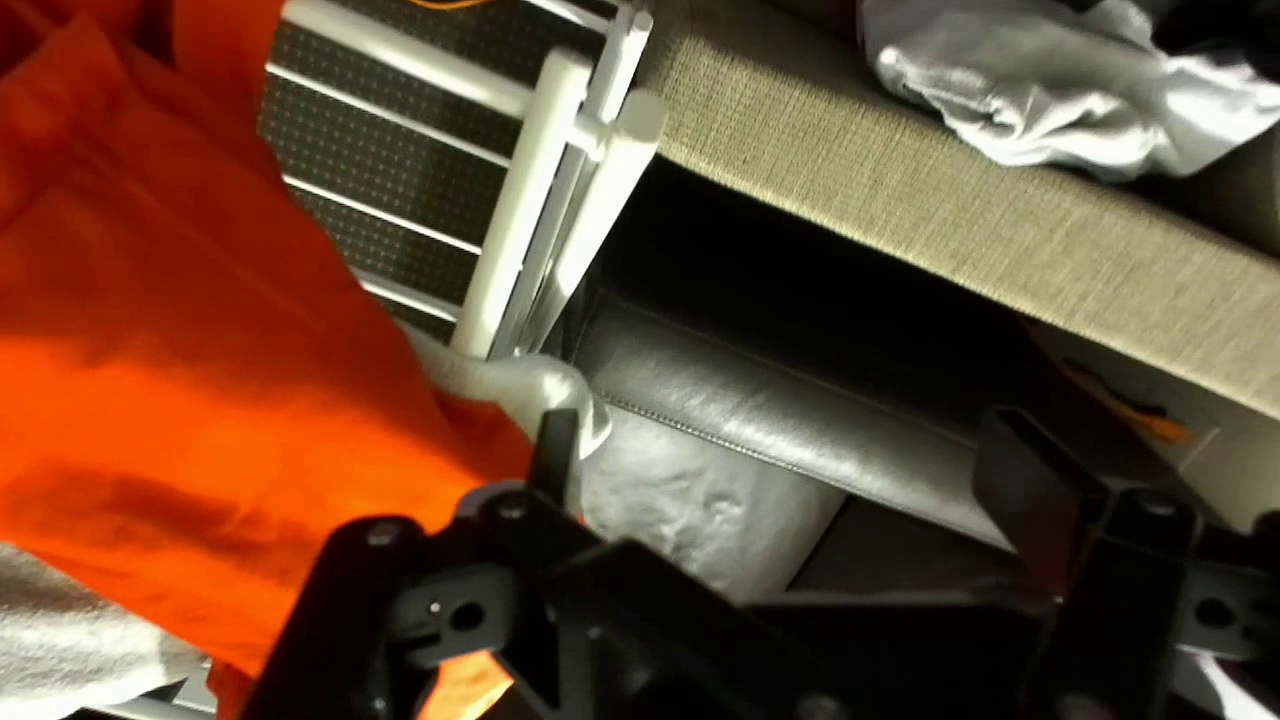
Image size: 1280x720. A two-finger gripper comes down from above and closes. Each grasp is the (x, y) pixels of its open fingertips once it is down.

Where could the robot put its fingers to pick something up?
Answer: [[963, 160], [1025, 61]]

